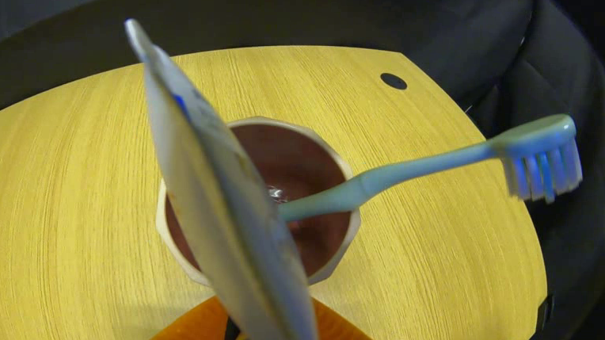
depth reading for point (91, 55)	0.269 m
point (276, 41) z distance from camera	0.408 m
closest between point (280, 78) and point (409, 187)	point (409, 187)
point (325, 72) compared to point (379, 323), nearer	point (379, 323)
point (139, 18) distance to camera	0.263 m
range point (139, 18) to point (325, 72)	0.330 m
